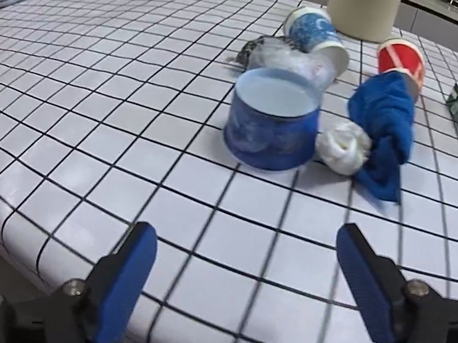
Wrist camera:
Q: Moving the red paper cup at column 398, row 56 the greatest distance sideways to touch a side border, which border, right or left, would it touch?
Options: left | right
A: left
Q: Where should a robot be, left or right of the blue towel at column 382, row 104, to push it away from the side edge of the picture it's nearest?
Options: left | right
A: right
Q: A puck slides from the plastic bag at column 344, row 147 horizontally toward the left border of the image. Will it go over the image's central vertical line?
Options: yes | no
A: yes
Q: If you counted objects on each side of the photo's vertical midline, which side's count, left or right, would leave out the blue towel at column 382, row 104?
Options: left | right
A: left
